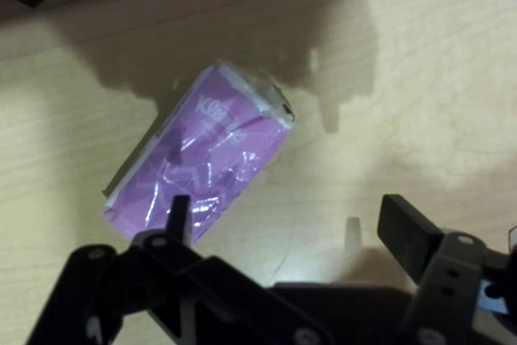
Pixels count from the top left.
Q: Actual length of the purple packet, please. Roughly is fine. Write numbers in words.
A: twelve centimetres
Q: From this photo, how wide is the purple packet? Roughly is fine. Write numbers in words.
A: seven centimetres
